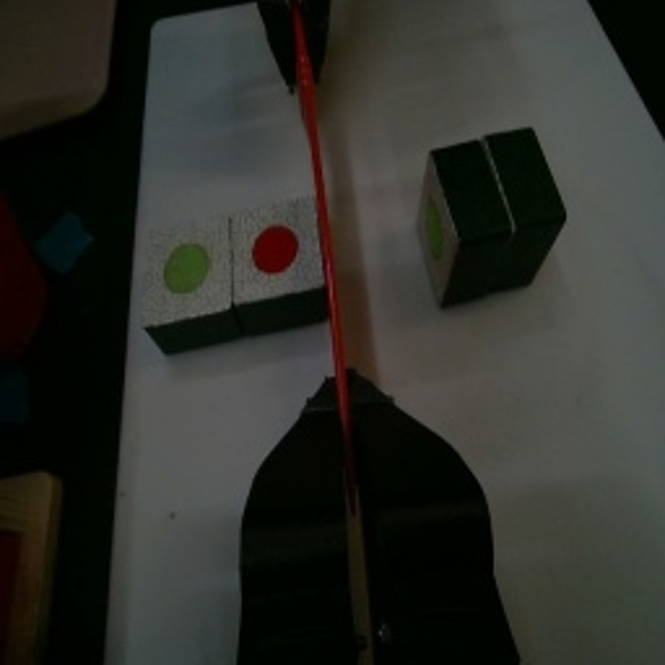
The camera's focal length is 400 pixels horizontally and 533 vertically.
How far away does the spot at pixel (105, 510) sit from the point where this was shot? Answer: Approximately 14.3 centimeters
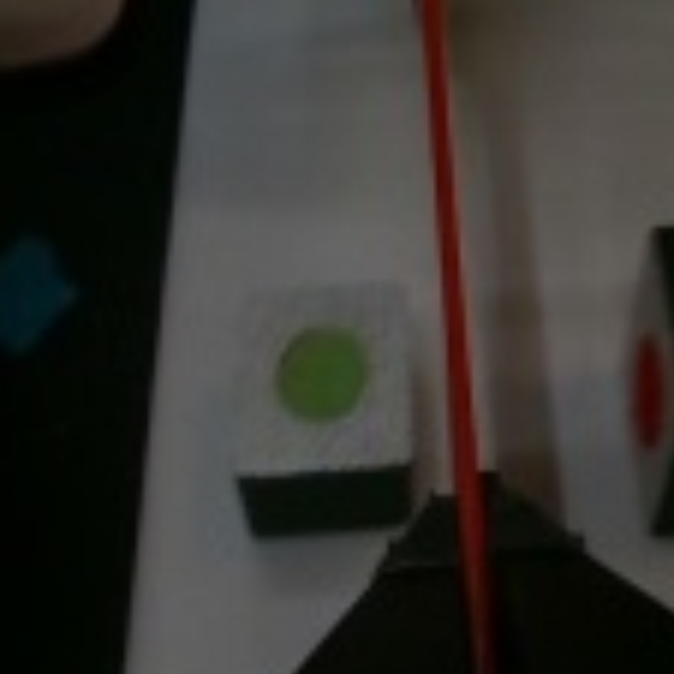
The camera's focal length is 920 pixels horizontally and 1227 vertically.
How far away does the spot at pixel (175, 158) sit from the point where this was shot? Answer: Approximately 26.9 centimeters
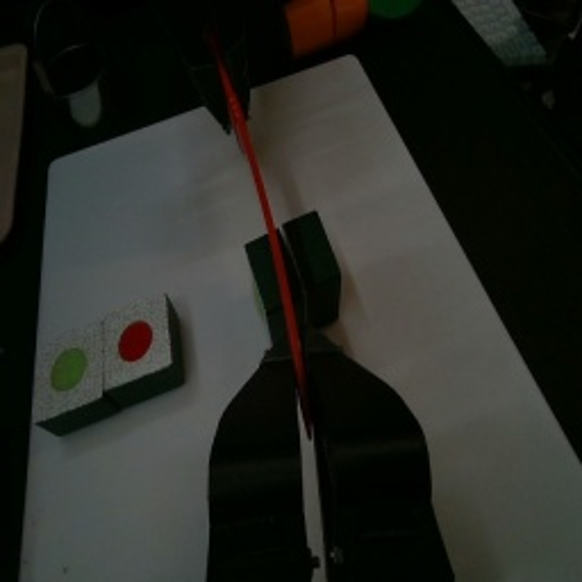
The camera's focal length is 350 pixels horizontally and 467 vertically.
How far away does the spot at pixel (501, 480) sit from the point where this was shot? Answer: Approximately 16.5 centimeters
